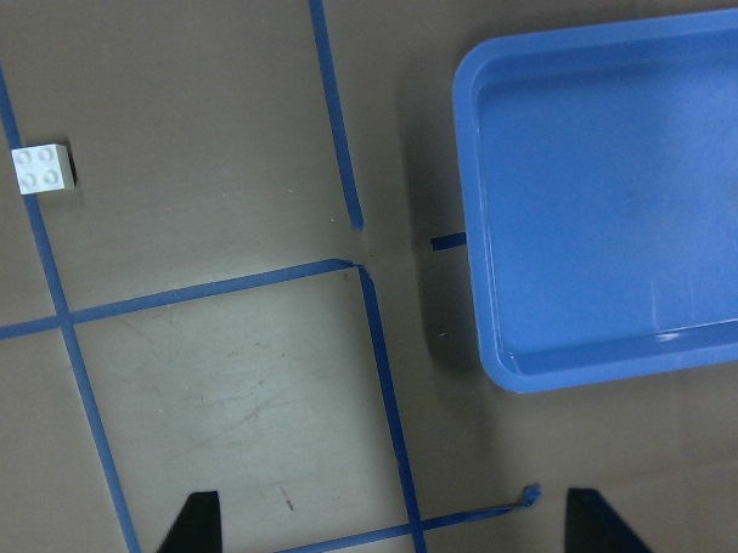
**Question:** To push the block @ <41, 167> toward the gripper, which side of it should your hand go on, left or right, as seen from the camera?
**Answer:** Left

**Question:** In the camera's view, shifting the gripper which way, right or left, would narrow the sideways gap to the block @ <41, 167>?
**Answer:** Left

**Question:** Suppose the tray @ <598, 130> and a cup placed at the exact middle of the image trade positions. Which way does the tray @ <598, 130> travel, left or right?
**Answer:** Left

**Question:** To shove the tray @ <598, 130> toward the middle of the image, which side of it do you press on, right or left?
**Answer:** Right

